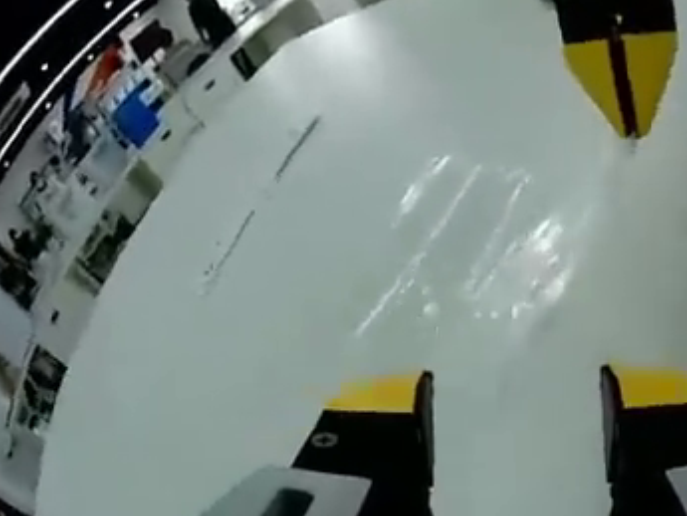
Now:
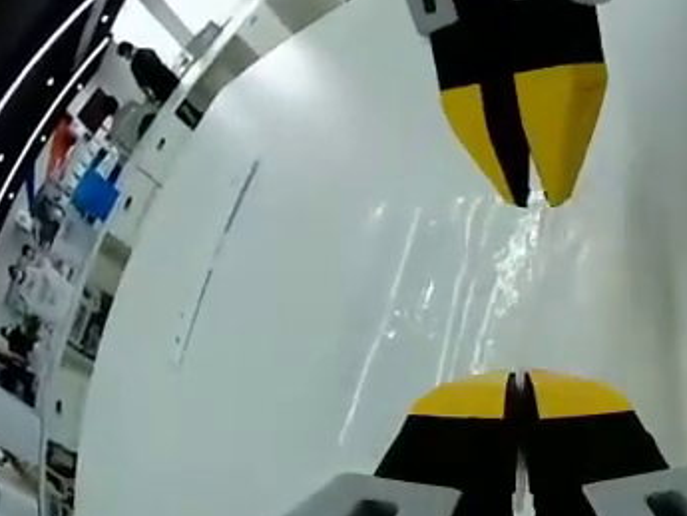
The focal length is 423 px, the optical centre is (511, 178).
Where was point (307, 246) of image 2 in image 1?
[355, 199]
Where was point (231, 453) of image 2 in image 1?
[236, 378]
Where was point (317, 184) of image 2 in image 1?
[373, 145]
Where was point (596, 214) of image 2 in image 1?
[634, 212]
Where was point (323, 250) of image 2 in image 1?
[370, 205]
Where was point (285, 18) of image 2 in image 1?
out of view
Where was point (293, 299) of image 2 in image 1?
[332, 245]
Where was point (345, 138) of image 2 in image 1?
[407, 108]
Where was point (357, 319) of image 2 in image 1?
[393, 271]
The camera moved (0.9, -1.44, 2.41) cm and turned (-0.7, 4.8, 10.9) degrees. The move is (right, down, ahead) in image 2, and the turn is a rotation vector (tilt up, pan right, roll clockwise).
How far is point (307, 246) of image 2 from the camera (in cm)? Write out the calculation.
In image 1: (355, 199)
Lens distortion: too large to triangulate
Estimated depth ~ 33.5 cm
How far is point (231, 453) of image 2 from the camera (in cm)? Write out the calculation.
In image 1: (236, 378)
Lens distortion: too large to triangulate
Estimated depth ~ 23.2 cm
